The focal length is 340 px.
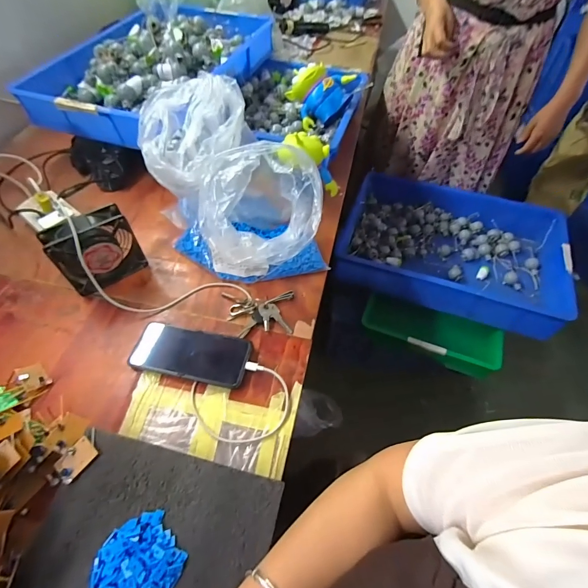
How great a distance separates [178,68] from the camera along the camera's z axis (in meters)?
0.799

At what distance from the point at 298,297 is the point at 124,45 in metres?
0.775

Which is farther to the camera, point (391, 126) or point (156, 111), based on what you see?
point (391, 126)

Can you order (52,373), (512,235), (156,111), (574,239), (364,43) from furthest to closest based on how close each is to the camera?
(574,239), (364,43), (512,235), (156,111), (52,373)

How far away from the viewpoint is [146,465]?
39.9 cm

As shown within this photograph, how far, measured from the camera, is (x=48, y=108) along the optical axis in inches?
28.43

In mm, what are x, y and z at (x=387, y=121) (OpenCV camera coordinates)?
(320, -594, 1164)

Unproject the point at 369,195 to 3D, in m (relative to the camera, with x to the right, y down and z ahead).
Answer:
(0.265, -0.346, 1.198)

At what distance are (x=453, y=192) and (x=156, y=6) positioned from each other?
108.1cm

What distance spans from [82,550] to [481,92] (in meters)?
1.233

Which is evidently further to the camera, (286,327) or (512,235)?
(512,235)

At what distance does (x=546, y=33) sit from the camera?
874 mm

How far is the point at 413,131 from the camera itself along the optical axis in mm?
1093

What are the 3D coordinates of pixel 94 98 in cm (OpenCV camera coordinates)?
(-46.7, -45.9, 79.4)

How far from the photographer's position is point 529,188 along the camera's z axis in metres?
1.768

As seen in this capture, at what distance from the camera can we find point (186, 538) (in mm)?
367

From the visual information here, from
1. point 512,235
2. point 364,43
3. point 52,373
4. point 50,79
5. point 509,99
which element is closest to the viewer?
point 52,373

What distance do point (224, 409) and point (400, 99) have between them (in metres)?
1.106

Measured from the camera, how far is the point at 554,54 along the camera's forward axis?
172.5cm

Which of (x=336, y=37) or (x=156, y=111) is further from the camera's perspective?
(x=336, y=37)

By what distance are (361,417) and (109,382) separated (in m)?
0.878

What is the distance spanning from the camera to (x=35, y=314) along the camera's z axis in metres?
0.555

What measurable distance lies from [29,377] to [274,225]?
45.5 cm
